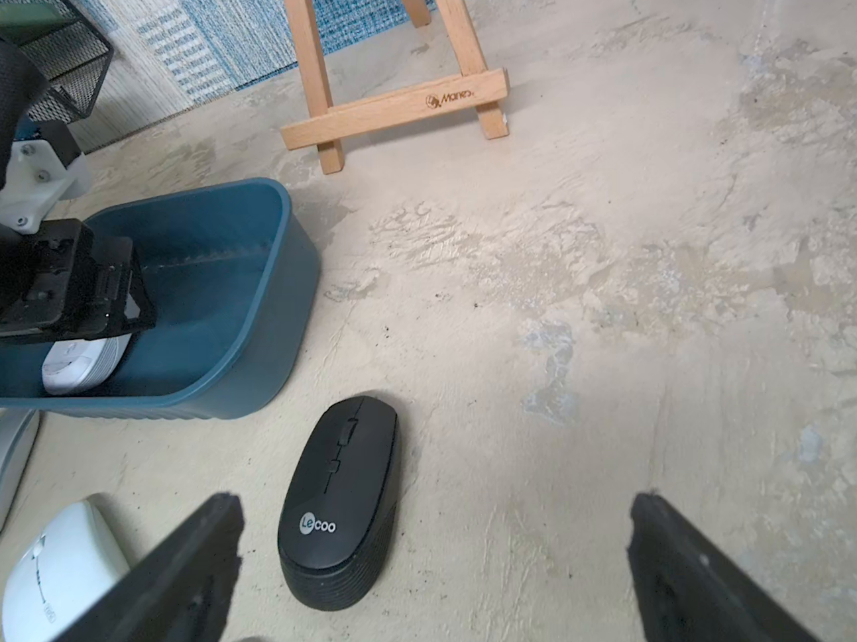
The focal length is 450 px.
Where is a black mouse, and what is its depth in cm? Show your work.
Position in the image: (340, 502)
Opposite edges: (287, 490), (395, 513)
Span in pixels = sqrt((395 - 287)^2 + (513 - 490)^2) = 110 px
Physical span: about 6.0 cm
Depth = focal length * physical span / span in pixels = 450 * 6.0 / 110 = 24.5 cm
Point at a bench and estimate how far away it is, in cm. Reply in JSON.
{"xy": [702, 288], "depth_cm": 25.5}
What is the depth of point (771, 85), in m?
0.32
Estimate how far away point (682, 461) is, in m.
0.21
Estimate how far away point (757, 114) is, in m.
0.31
